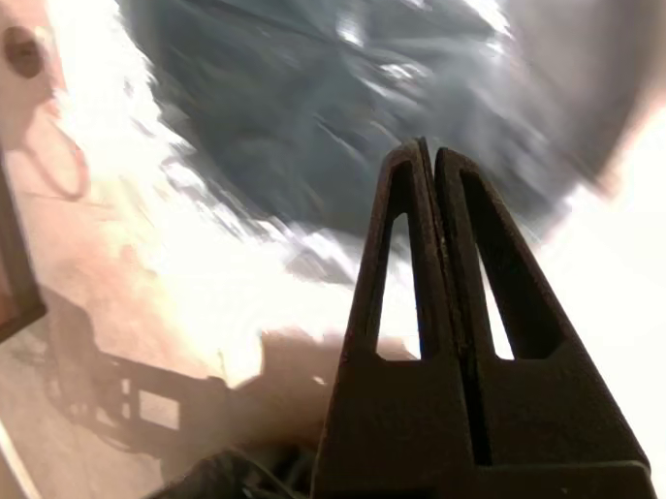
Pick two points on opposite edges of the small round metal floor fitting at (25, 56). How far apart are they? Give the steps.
Real span ≈ 6.0 cm
Edge pixels: (9, 28), (36, 75)
Span in pixels = sqrt((36 - 9)^2 + (75 - 28)^2) = 54 px
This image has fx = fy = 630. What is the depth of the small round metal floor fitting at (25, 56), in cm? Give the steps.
Distance = focal length * real span / span in pixels = 630 * 6.0 / 54 = 70.0 cm
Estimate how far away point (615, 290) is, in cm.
55.6
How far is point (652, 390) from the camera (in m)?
0.58
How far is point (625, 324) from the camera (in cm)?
56.4
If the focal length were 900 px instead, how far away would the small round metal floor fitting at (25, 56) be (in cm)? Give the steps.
Distance = focal length * real span / span in pixels = 900 * 6.0 / 54 = 100.0 cm
